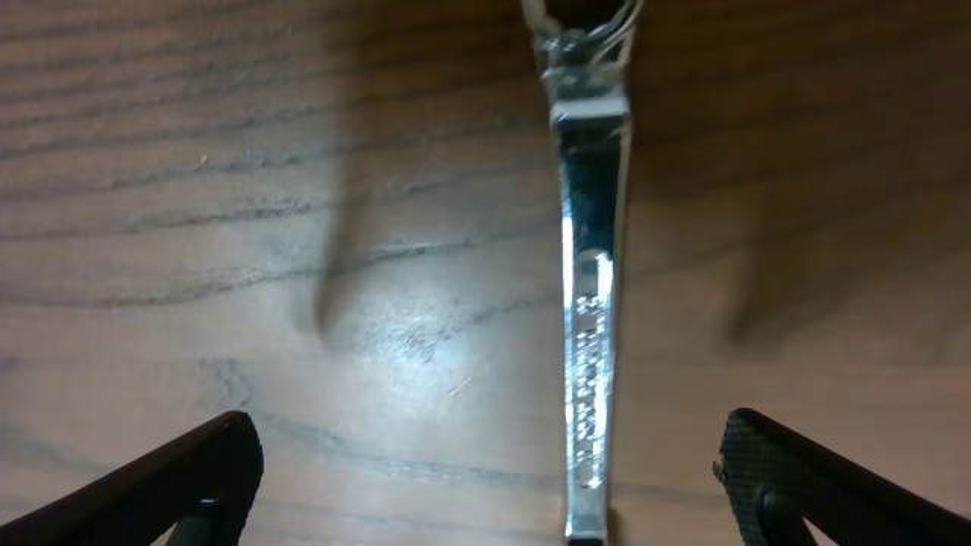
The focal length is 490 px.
Q: Is the gripper more to the left than the shiny metal wrench is? (Y/N)
A: Y
Q: Give me the depth of the shiny metal wrench. [cm]
A: 7.6 cm
Q: Vertical misalignment, gripper frame, to the shiny metal wrench: how much and which way? [cm]
A: up 7.0 cm
